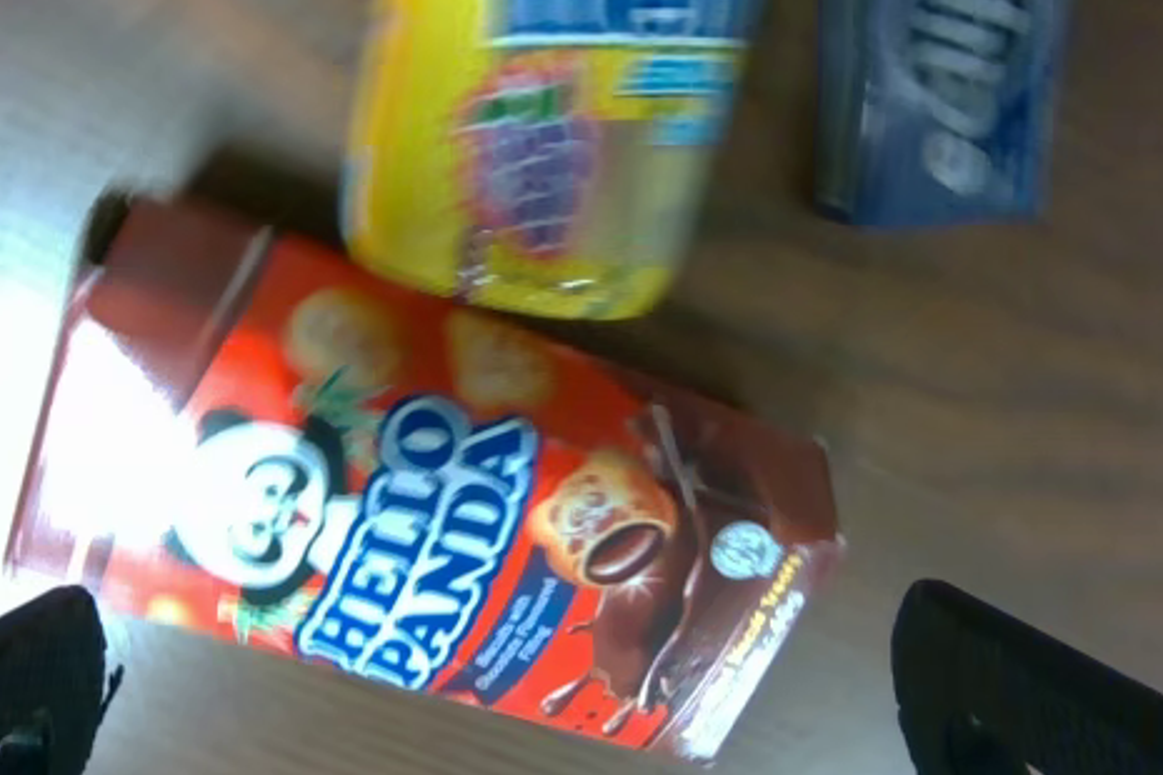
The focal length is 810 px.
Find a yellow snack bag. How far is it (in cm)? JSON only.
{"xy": [568, 13], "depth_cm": 11.0}
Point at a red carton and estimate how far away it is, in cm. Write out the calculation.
Position in the image: (351, 481)
Endpoints: (54, 372), (795, 619)
Span in the image = √((795 - 54)² + (619 - 372)²) = 781 px
Physical span ≈ 14.1 cm
Distance = focal length · physical span / span in the image = 810 · 14.1 / 781 = 14.6 cm
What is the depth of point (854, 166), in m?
0.16
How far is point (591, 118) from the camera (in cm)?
11.5
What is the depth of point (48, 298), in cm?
16.6
